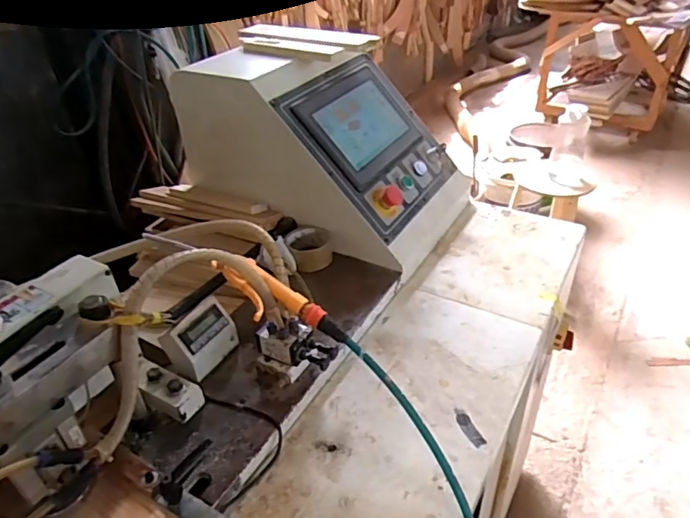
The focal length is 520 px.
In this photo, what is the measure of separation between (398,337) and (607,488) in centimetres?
98.9

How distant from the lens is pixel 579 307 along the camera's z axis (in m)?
1.96

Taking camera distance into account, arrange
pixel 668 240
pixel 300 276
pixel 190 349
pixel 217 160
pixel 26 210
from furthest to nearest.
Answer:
pixel 668 240
pixel 26 210
pixel 217 160
pixel 300 276
pixel 190 349

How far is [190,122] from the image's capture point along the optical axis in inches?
38.48

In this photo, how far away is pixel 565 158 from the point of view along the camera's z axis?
1794 millimetres

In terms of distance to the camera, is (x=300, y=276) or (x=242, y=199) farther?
(x=242, y=199)

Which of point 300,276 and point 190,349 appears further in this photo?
point 300,276

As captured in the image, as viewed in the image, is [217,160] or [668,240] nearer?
[217,160]

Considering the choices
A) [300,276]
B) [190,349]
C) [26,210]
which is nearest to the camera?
[190,349]

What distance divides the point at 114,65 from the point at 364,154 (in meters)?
0.89

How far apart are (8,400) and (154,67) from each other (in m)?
1.21

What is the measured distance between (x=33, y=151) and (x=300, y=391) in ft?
4.75

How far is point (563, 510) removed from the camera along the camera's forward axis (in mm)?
1360

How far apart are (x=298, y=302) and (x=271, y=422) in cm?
15.6

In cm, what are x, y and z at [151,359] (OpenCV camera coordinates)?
(-26.7, 13.8, 72.4)

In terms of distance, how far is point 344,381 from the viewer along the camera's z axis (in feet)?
2.45

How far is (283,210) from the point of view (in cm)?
98.7

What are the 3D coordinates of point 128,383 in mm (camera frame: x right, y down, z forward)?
(-239, 137, 578)

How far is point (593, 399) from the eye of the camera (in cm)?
163.1

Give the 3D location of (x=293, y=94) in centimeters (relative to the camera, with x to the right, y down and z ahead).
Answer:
(-8.9, -28.7, 91.3)

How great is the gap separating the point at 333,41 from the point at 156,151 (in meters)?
0.81

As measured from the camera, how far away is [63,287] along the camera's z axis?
2.014 feet

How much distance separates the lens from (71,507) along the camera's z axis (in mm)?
560
